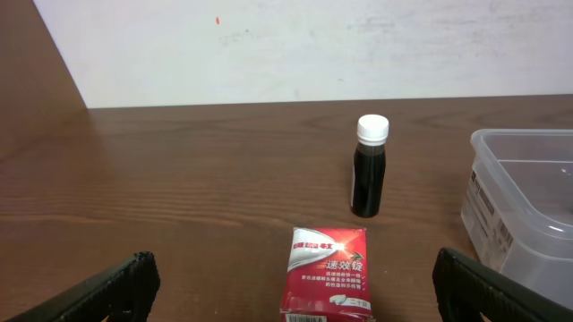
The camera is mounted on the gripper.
Euclidean distance to the container at pixel column 517, row 202 from fingertips: 190 mm.
end effector tip to the white cap distance: 214 mm.
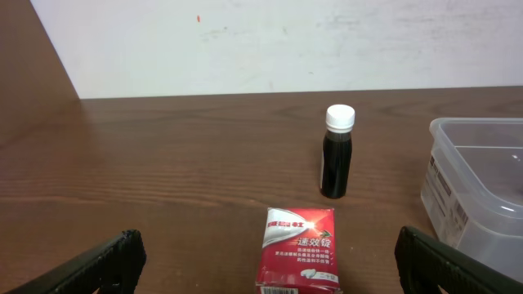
Euclidean distance to the white cap from fingertips: 214 mm.
end effector tip to the container at pixel column 472, row 186 distance: 189 mm.
